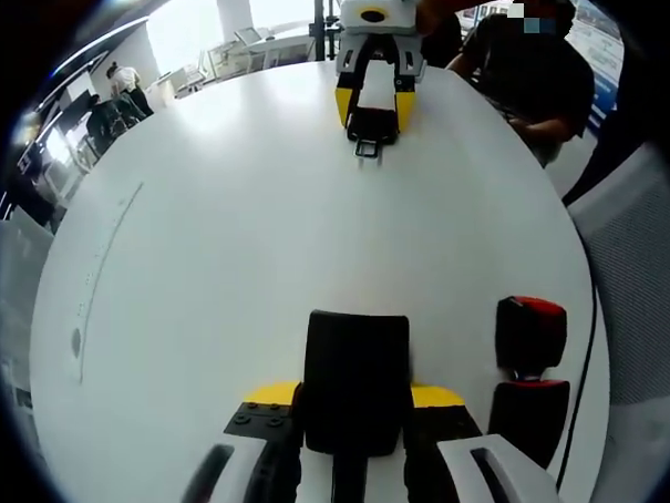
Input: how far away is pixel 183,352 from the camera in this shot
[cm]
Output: approximately 13.4 centimetres
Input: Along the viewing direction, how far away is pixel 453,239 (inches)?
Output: approximately 6.4 inches
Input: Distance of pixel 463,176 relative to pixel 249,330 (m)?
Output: approximately 0.227 metres
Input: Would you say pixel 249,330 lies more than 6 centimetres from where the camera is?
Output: yes
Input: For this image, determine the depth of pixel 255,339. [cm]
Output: approximately 13.8 centimetres
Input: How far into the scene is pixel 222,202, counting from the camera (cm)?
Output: approximately 20.3 centimetres
